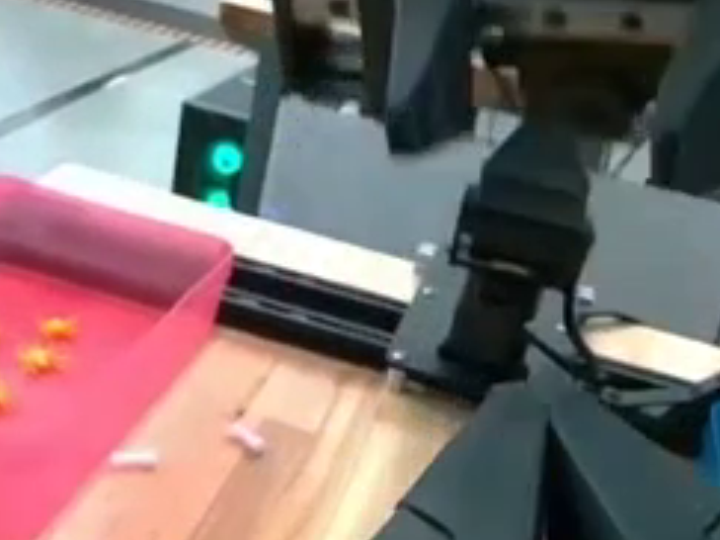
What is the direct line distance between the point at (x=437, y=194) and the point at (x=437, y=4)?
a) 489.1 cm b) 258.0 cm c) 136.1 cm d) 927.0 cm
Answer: c
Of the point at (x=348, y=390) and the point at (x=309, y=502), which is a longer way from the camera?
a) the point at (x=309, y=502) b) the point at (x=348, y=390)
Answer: b
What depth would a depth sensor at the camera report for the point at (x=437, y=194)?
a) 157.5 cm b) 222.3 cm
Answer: a
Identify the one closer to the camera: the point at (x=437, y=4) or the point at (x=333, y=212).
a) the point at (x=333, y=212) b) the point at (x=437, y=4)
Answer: b
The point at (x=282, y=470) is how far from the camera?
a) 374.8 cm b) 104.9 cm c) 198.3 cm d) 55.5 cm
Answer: d
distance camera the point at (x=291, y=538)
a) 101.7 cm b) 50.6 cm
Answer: b
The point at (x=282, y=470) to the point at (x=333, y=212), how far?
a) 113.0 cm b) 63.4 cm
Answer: a
